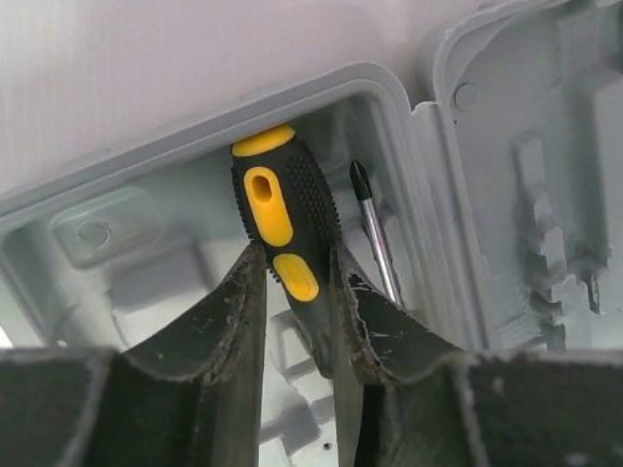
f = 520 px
Which one's nearer to the gripper jaws — the tool case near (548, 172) or the screwdriver near (288, 210)?
Answer:
the screwdriver
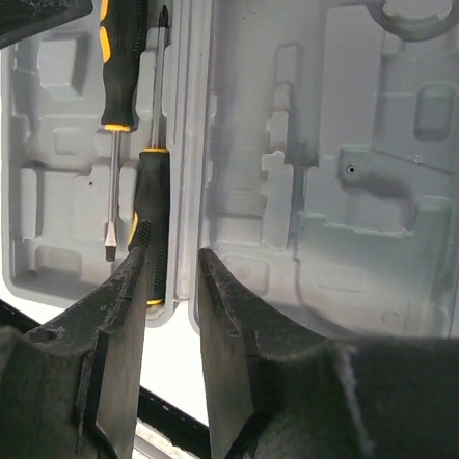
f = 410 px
Which one's nearer to the gripper jaws — the tool case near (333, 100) or the screwdriver near (124, 9)?
Answer:
the tool case
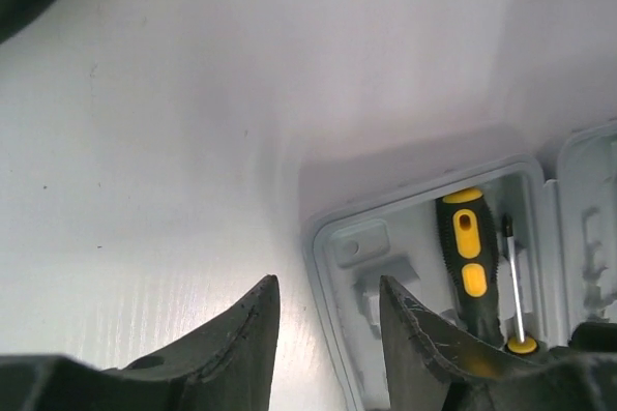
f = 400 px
Which one's nearer to the gripper jaws — the tool case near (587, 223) or the screwdriver near (466, 225)?
Answer:
the screwdriver
